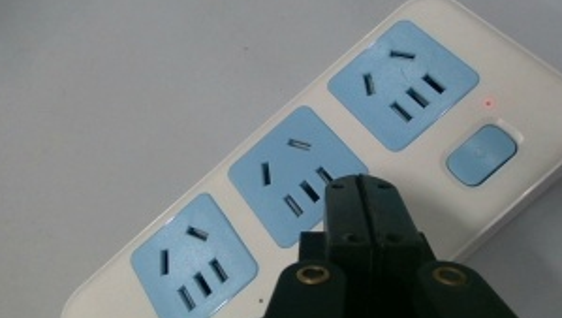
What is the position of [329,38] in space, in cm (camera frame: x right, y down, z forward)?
(2.1, -5.0, 17.3)

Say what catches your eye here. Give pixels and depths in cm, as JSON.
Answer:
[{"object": "blue switch", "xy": [482, 153], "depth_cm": 10.6}, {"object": "power strip", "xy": [200, 264], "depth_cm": 12.4}, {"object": "lit red lamp", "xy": [487, 100], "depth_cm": 11.0}]

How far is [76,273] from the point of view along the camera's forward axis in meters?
0.18

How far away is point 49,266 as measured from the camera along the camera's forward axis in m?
0.19

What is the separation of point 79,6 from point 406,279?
0.25 metres

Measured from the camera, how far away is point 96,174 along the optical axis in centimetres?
19.5

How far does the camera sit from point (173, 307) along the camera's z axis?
12.3 cm

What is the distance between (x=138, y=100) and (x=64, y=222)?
0.213 ft

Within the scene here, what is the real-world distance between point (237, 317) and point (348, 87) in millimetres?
76

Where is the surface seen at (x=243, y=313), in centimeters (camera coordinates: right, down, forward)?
(-1.0, 4.3, 11.4)

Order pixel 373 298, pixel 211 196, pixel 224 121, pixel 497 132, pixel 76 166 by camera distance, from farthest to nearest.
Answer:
1. pixel 76 166
2. pixel 224 121
3. pixel 211 196
4. pixel 497 132
5. pixel 373 298

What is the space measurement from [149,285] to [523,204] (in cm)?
11.2

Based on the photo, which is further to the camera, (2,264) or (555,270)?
(2,264)

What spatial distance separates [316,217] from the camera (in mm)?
116

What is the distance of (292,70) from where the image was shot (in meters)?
0.17

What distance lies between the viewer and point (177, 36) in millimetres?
208

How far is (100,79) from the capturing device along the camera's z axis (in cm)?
21.8

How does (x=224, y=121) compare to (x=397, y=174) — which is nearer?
(x=397, y=174)
